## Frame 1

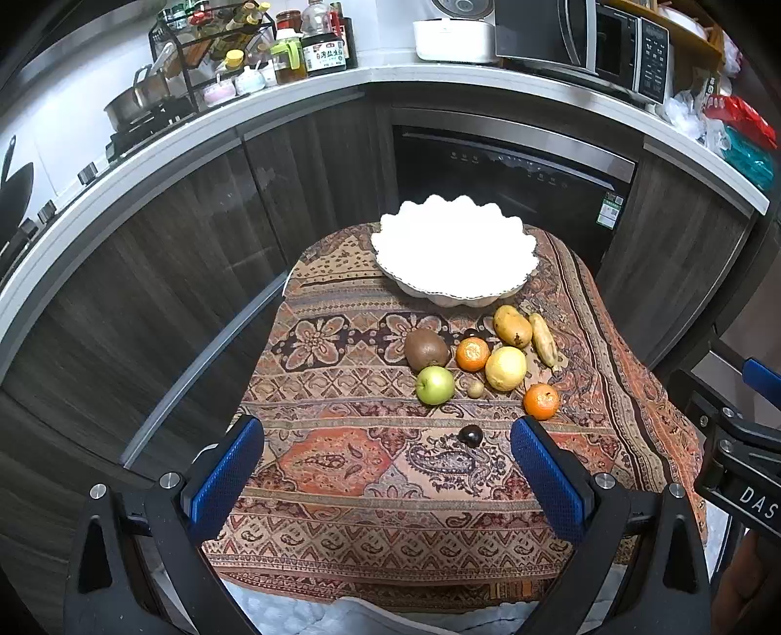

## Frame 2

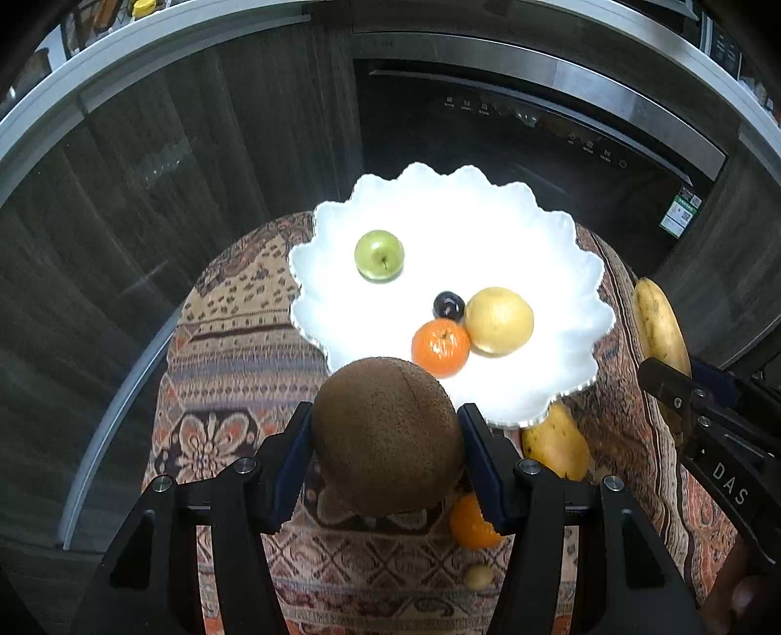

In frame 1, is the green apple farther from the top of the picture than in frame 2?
Yes
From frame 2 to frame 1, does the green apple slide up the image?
No
